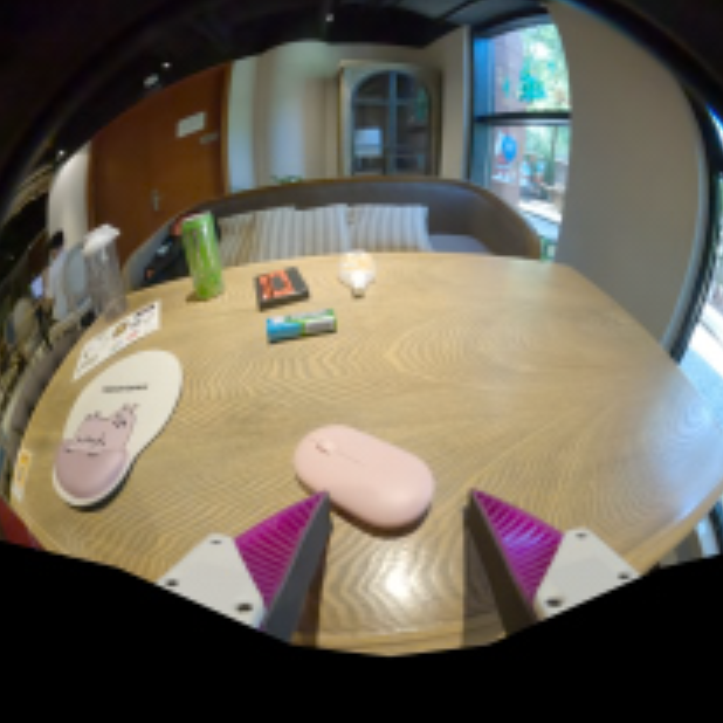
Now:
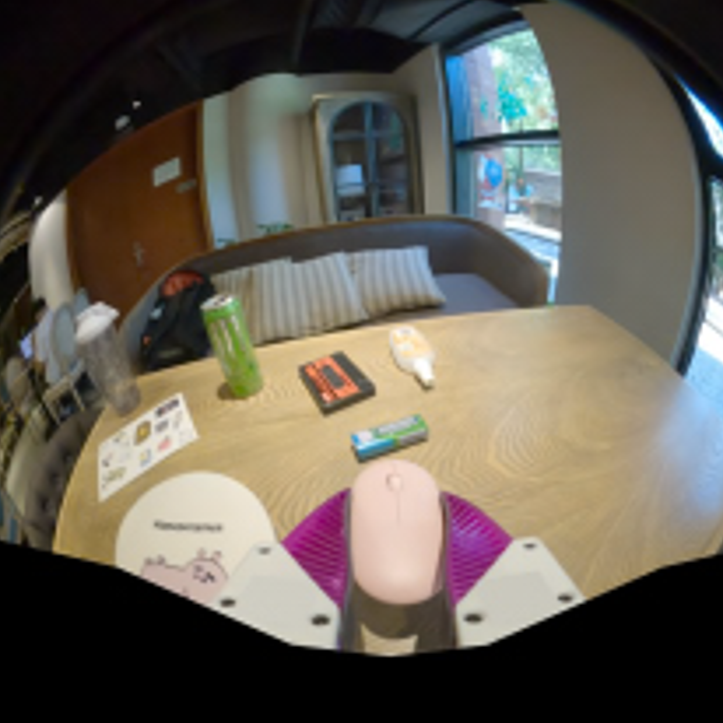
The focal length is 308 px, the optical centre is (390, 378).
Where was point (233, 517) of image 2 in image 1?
[157, 379]
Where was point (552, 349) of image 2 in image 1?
[504, 285]
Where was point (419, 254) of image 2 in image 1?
[418, 212]
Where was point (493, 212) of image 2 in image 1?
[507, 187]
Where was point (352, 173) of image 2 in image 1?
[371, 136]
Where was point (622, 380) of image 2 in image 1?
[576, 323]
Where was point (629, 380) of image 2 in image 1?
[586, 325]
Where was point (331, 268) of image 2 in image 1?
[330, 217]
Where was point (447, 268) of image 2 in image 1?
[445, 229]
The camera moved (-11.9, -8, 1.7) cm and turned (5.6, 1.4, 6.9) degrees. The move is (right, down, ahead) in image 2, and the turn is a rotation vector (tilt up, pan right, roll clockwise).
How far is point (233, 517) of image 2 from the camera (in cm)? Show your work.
Match in image 1: (157, 379)
Lens distortion: too large to triangulate
Estimated depth: about 26.1 cm
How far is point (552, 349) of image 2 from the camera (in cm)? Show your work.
Match in image 1: (504, 285)
Lens distortion: too large to triangulate
Estimated depth: about 48.2 cm
